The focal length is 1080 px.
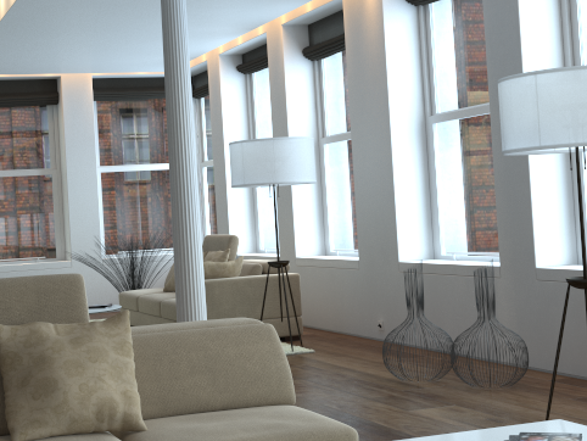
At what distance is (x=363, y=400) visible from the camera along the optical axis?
651 centimetres

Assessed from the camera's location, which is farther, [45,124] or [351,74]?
[45,124]

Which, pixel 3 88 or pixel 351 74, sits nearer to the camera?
pixel 351 74

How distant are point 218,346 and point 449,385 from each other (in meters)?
2.96

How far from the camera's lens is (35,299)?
4.09 metres

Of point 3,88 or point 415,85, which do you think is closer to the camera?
point 415,85

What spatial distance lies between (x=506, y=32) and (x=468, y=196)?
1578 mm

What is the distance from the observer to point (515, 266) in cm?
751

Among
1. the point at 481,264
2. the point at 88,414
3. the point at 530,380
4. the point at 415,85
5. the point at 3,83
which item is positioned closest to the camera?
the point at 88,414

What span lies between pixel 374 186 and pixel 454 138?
875 millimetres

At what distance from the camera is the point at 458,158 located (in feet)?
28.5

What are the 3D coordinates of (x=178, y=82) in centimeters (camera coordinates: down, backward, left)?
(-84, -648, 69)

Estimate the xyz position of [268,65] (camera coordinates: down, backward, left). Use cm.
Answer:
(-160, -1116, 26)

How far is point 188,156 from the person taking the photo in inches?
255

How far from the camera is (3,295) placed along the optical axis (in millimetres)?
4044

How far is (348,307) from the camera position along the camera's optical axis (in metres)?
9.82

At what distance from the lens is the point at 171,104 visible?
649 centimetres

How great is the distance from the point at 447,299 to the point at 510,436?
4.16 m

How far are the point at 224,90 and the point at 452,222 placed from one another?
4493 mm

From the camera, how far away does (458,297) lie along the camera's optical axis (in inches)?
322

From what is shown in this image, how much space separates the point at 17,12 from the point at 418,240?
3.92m

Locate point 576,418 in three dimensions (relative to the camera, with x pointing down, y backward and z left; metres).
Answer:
(1.01, -5.75, -1.43)

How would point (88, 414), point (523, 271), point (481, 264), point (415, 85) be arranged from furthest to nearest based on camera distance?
point (415, 85), point (481, 264), point (523, 271), point (88, 414)
